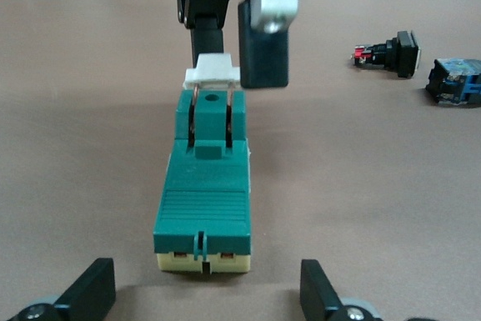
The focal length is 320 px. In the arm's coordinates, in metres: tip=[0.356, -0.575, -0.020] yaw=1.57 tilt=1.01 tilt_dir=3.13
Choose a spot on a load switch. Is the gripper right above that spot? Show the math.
Load switch: pixel (205, 195)
Spot straight below the gripper: (206, 279)
Error right in the image ~ 0.000 m
Error up in the image ~ 0.021 m
Image right, in the arm's axes = (cos(yaw), sin(yaw)) = (cos(1.57), sin(1.57)) = (0.001, 1.000)
Image up, in the arm's axes = (-sin(yaw), cos(yaw)) = (-1.000, 0.001)
Move = error right * image right + error up * image up = 0.000 * (0.001, 1.000) + 0.021 * (-1.000, 0.001) = (-0.021, 0.000) m
New position = tip + move = (0.356, -0.575) + (-0.021, 0.000) = (0.335, -0.575) m
Length of the move = sqrt((-0.021)**2 + 0.000**2) = 0.021 m
Lined up (within 0.02 m)? 0.021 >= 0.02, so no
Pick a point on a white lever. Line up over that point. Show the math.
White lever: pixel (210, 71)
Spot straight below the gripper: (206, 279)
Error right in the image ~ 0.001 m
Error up in the image ~ 0.112 m
Image right, in the arm's axes = (cos(yaw), sin(yaw)) = (cos(1.57), sin(1.57)) = (0.001, 1.000)
Image up, in the arm's axes = (-sin(yaw), cos(yaw)) = (-1.000, 0.001)
Move = error right * image right + error up * image up = 0.001 * (0.001, 1.000) + 0.112 * (-1.000, 0.001) = (-0.112, 0.001) m
New position = tip + move = (0.356, -0.575) + (-0.112, 0.001) = (0.244, -0.574) m
Length of the move = sqrt((-0.112)**2 + 0.001**2) = 0.112 m
Lined up already (within 0.02 m)? 0.112 >= 0.02, so no
